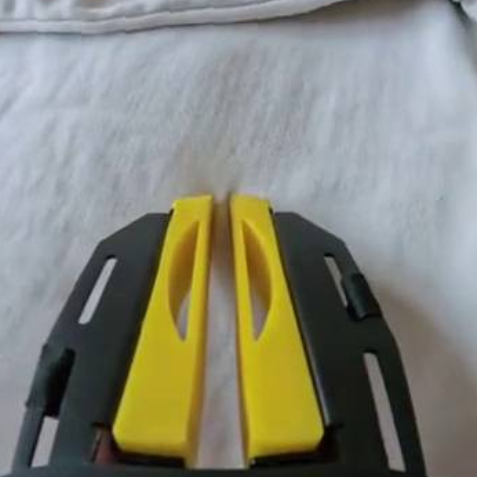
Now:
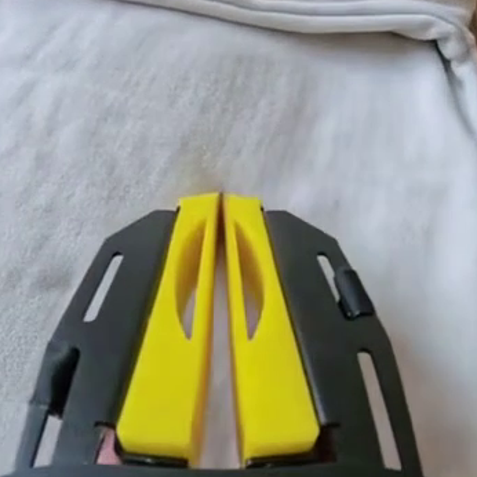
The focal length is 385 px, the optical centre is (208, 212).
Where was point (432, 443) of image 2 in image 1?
[440, 444]
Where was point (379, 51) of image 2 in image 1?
[382, 12]
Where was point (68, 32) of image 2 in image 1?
[83, 69]
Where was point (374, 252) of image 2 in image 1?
[379, 235]
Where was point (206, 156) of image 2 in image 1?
[200, 159]
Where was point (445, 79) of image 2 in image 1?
[458, 23]
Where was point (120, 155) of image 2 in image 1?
[123, 171]
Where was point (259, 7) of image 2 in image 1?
[247, 2]
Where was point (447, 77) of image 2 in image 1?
[460, 22]
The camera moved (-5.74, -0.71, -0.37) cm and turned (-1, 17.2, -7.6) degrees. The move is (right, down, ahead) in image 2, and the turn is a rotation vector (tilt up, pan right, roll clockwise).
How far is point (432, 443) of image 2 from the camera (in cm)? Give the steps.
Same point in image 1: (440, 444)
Lens distortion: too large to triangulate
Depth ~ 12.9 cm
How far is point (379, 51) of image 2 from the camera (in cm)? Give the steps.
Same point in image 1: (382, 12)
Lens distortion: too large to triangulate
Depth ~ 22.5 cm
